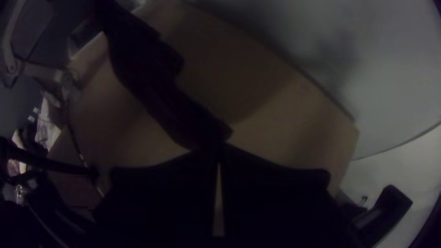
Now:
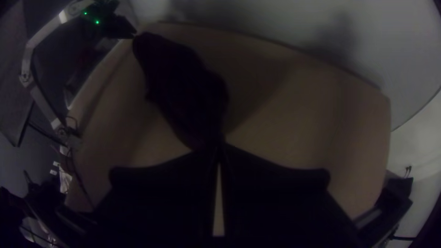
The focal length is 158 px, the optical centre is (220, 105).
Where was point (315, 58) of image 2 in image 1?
[308, 79]
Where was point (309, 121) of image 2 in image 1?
[289, 127]
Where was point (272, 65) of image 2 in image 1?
[272, 74]
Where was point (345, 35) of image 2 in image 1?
[340, 69]
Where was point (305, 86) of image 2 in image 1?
[293, 99]
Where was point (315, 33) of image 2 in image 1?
[315, 58]
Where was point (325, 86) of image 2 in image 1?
[309, 104]
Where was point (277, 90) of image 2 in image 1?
[271, 95]
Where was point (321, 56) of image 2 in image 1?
[313, 77]
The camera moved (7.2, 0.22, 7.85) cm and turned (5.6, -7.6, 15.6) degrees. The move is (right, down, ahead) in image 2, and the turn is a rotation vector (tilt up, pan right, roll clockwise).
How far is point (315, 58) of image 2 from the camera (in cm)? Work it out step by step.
Same point in image 1: (308, 79)
Lens distortion: too large to triangulate
Depth ≈ 40.5 cm
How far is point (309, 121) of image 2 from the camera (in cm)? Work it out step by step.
Same point in image 1: (289, 127)
Lens distortion: too large to triangulate
Depth ≈ 32.3 cm
